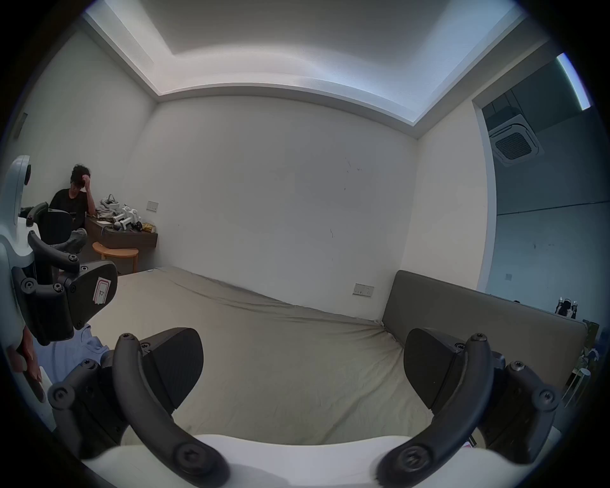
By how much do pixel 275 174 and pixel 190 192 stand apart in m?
0.82

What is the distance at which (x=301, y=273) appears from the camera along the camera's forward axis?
144.7 cm

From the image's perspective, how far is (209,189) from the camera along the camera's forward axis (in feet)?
4.65

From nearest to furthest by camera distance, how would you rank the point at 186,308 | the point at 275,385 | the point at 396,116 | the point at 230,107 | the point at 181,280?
the point at 275,385, the point at 186,308, the point at 181,280, the point at 396,116, the point at 230,107

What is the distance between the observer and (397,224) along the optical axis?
4.784 ft

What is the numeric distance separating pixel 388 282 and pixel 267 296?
104.8 centimetres

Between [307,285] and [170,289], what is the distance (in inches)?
40.87

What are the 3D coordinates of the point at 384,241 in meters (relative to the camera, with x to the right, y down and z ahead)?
(0.681, -0.025, 1.457)

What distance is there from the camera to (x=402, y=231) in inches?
57.44

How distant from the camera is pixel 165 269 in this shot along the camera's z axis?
1.24 meters

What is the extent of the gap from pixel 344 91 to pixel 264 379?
2.23m

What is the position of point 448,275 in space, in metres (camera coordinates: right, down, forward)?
(0.880, 0.194, 0.866)

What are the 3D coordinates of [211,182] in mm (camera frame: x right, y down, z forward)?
(-841, -554, 1418)

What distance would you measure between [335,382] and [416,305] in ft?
2.54

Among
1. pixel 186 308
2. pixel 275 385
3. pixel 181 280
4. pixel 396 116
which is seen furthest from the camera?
pixel 396 116

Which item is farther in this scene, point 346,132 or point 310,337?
point 346,132

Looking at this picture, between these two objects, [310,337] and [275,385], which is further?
[310,337]

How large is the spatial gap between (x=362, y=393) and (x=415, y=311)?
2.353ft

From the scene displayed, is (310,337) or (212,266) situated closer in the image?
(310,337)

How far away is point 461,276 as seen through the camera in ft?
2.50

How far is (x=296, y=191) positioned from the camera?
1439 millimetres

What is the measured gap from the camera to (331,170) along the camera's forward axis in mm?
1443

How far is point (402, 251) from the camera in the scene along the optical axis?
146.0 centimetres
